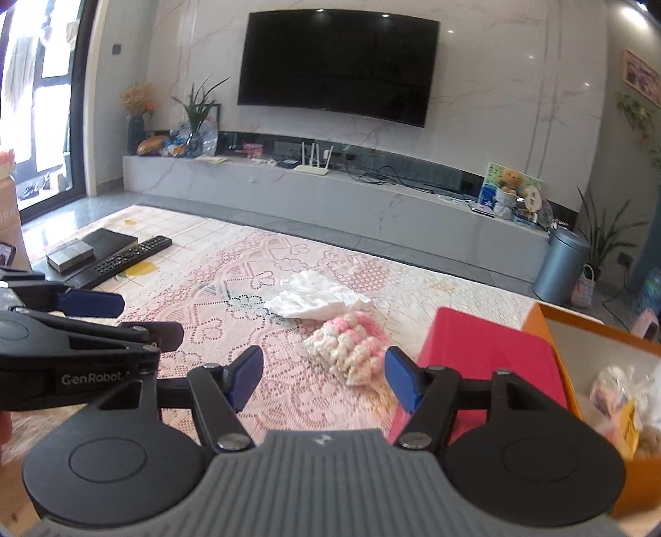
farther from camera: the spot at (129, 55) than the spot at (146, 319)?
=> yes
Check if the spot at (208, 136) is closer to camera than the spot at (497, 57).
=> no
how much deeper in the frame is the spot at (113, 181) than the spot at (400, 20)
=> 0.9 m
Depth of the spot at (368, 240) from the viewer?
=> 1.7 m
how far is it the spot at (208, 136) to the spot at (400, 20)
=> 1.5 m
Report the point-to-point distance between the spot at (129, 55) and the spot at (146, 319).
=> 2.7 m
